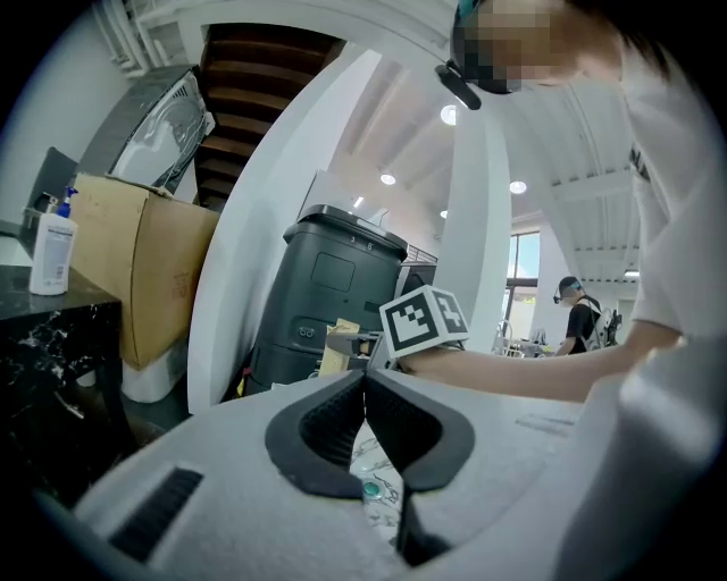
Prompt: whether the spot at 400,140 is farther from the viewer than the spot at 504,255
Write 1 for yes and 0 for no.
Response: 1

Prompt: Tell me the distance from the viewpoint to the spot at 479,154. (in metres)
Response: Approximately 0.62 m.

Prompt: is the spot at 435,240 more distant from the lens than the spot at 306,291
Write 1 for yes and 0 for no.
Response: 1

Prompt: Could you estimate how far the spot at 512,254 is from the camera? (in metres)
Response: That's 4.87 m.

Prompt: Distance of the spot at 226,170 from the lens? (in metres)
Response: 1.43 m from the camera.

